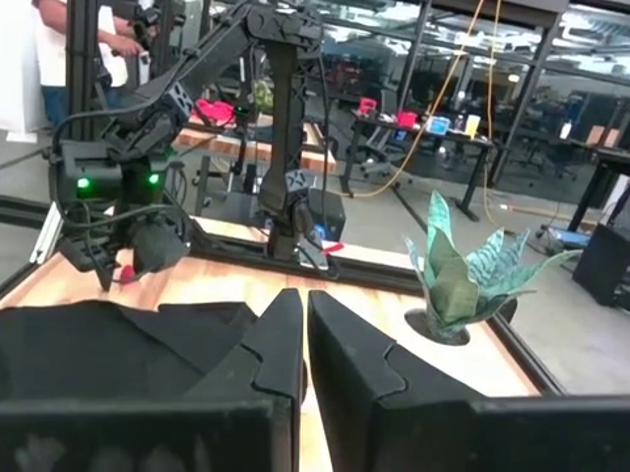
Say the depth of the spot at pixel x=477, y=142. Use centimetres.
The range from the camera to the spot at pixel x=477, y=142 is 411.8 cm.
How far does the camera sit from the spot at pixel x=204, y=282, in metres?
From the lens, the spot at pixel x=204, y=282 is about 0.665 m away.
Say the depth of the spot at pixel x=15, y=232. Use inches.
The distance between the lens and the spot at pixel x=15, y=232 is 90.1 in.
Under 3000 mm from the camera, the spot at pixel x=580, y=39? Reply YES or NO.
NO
